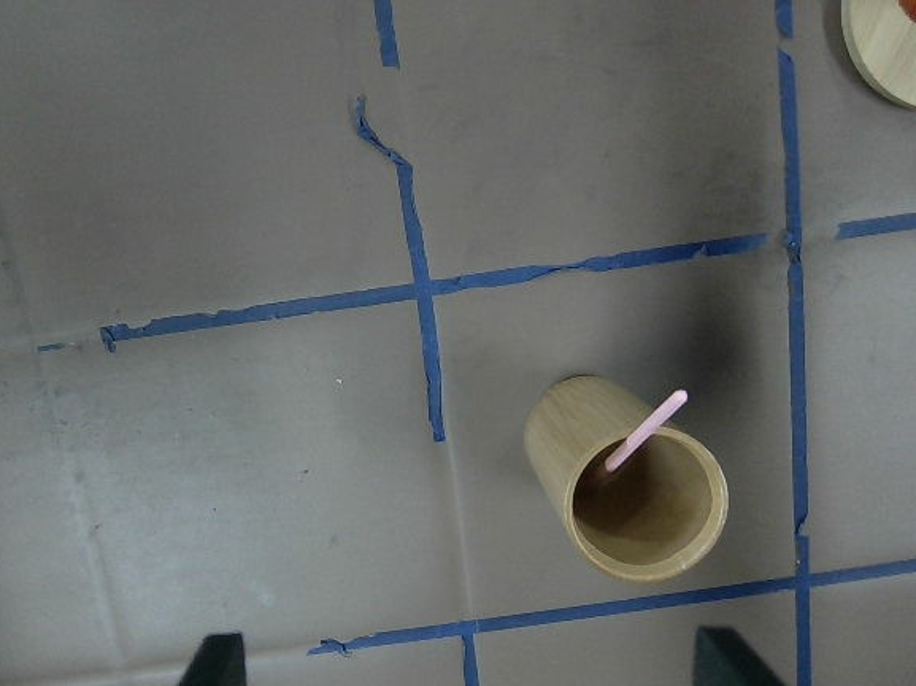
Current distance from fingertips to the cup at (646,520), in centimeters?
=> around 28.9 centimeters
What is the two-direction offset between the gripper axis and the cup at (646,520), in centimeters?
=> right 12.2 centimeters / down 4.5 centimeters
